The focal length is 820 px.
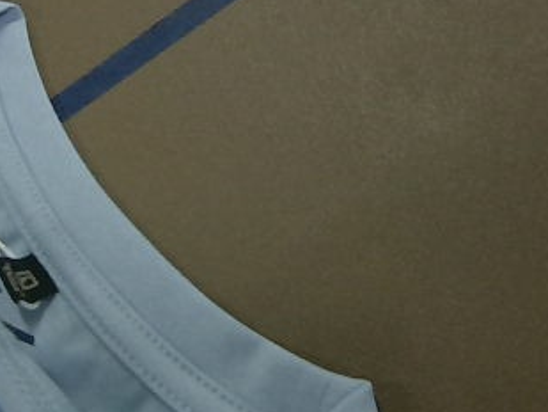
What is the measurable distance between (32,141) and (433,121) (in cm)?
11.4

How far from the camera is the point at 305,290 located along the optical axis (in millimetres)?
199

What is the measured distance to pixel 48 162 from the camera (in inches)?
9.10

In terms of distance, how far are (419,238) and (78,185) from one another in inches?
3.71

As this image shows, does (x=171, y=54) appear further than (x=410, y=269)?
Yes

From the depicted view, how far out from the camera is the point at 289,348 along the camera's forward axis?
0.196 meters

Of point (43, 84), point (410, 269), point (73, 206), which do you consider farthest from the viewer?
point (43, 84)

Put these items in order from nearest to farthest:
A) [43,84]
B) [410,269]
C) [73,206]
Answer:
[410,269]
[73,206]
[43,84]

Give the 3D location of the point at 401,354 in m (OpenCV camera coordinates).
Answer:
(0.028, 0.033, 0.188)

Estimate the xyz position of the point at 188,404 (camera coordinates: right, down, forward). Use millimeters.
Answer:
(-20, 46, 194)

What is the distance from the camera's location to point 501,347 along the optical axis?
0.183 metres

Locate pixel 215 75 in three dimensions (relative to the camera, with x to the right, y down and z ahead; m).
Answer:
(-0.016, -0.037, 0.228)

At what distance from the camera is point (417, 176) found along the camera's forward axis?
0.201m

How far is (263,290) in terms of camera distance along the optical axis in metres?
0.202

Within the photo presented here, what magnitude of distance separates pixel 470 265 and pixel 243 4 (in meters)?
0.099

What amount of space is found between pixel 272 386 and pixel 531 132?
0.278 ft

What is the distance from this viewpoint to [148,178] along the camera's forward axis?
223 mm

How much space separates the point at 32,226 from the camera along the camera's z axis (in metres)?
0.225

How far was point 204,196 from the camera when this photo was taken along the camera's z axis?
0.216m

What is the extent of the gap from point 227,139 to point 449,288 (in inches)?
2.76

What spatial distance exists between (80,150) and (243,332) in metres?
0.076

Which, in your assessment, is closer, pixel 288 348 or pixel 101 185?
pixel 288 348
